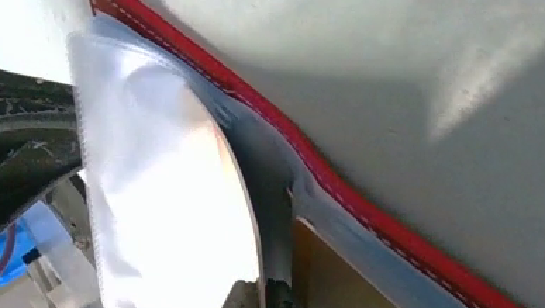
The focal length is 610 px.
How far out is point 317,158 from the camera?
11.4 centimetres

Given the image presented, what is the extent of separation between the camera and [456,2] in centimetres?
7.4

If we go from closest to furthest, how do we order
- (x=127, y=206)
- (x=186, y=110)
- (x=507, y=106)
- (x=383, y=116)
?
(x=507, y=106)
(x=383, y=116)
(x=186, y=110)
(x=127, y=206)

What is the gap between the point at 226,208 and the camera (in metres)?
0.146

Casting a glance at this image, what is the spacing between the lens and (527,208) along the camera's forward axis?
0.081 m

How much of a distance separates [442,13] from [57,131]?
124 mm

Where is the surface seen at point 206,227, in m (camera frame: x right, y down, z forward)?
(-0.017, 0.019, 0.152)

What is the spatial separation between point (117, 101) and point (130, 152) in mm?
13

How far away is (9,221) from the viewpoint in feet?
0.594

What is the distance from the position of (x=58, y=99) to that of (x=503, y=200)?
0.419 feet

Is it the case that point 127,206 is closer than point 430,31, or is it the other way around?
point 430,31

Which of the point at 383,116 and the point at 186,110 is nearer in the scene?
the point at 383,116

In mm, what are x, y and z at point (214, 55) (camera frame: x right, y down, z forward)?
(-12, -20, 129)

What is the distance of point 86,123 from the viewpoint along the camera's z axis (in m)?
0.164

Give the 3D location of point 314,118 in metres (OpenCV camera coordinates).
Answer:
(0.008, -0.006, 0.110)

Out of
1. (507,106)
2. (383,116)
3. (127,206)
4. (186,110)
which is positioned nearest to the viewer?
(507,106)

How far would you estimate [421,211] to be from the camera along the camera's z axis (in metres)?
0.100

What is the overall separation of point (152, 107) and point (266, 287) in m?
0.052

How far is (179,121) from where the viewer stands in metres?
0.146

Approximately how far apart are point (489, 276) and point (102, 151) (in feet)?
0.354

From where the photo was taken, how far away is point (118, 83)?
0.153 meters

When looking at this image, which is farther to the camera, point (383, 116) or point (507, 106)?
point (383, 116)
